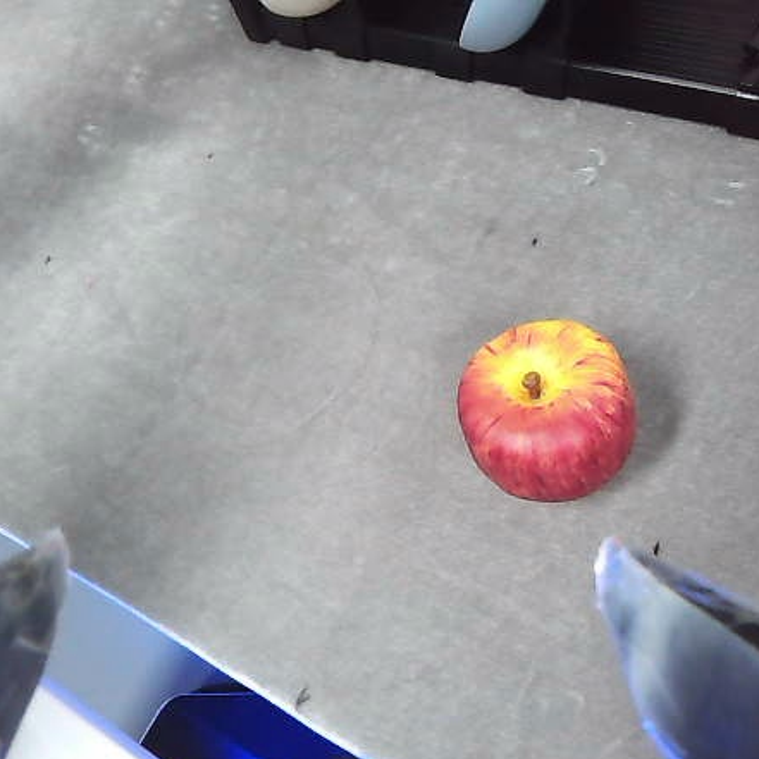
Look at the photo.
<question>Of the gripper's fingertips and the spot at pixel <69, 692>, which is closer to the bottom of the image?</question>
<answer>The spot at pixel <69, 692>.</answer>
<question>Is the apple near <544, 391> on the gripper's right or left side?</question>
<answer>Right.</answer>
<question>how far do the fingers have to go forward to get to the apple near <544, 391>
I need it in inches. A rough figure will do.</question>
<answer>Approximately 7 inches.</answer>
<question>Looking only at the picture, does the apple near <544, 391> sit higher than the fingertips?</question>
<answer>Yes.</answer>
